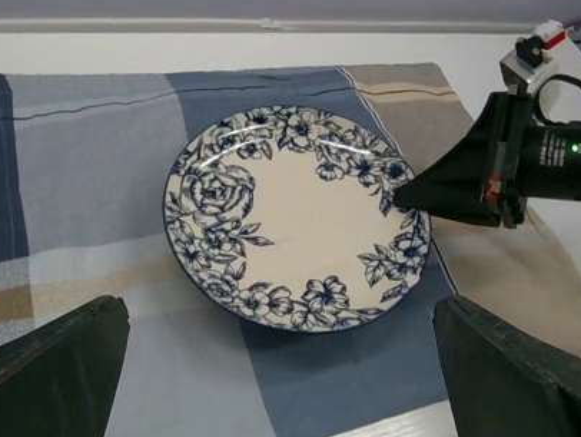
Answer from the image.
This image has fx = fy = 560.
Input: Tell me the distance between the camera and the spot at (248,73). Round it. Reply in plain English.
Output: Somewhere near 63 cm.
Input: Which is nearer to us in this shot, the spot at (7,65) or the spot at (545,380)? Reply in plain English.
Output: Pretty sure it's the spot at (545,380).
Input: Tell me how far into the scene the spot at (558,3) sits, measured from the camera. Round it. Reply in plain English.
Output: I'd estimate 87 cm.
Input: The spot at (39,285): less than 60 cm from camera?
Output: yep
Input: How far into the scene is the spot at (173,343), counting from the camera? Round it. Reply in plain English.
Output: Its depth is about 43 cm.
